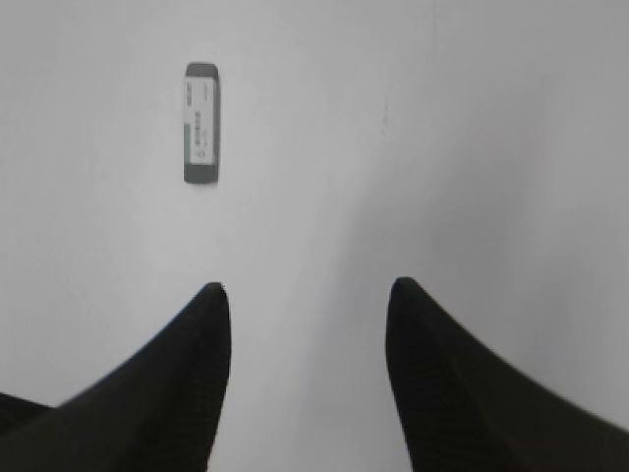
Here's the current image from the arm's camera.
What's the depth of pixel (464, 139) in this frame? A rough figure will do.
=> The camera is 10 inches from pixel (464, 139).
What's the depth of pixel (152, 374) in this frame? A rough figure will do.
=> The camera is 3 inches from pixel (152, 374).
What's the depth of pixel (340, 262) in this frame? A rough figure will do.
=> The camera is 11 inches from pixel (340, 262).
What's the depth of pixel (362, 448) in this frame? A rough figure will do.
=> The camera is 11 inches from pixel (362, 448).
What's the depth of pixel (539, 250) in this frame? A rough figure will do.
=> The camera is 11 inches from pixel (539, 250).
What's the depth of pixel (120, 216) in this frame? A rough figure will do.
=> The camera is 10 inches from pixel (120, 216).
